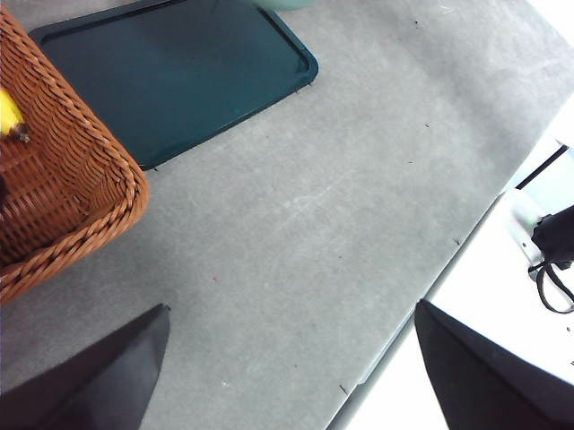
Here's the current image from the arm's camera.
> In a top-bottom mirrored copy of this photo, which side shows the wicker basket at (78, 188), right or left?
Left
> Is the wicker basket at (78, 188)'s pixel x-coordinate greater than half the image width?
No
